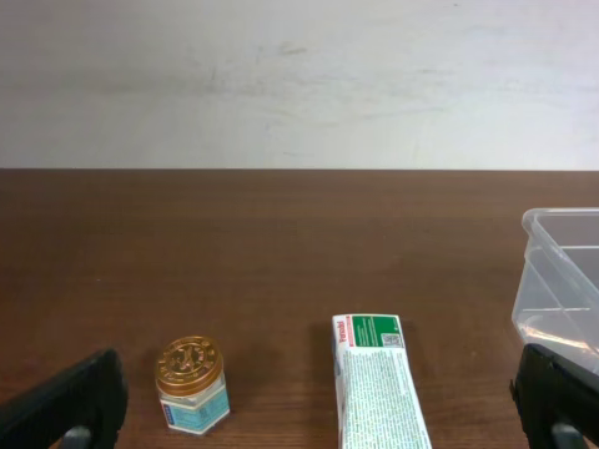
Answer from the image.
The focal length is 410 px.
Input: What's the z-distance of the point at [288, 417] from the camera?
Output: 26.9 centimeters.
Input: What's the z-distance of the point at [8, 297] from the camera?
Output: 38.8 centimeters.
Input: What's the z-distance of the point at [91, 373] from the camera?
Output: 8.5 centimeters.
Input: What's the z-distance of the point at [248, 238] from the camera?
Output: 46.3 centimeters.
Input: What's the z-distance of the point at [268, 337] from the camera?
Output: 33.2 centimeters.
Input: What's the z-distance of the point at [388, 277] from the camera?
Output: 39.6 centimeters.
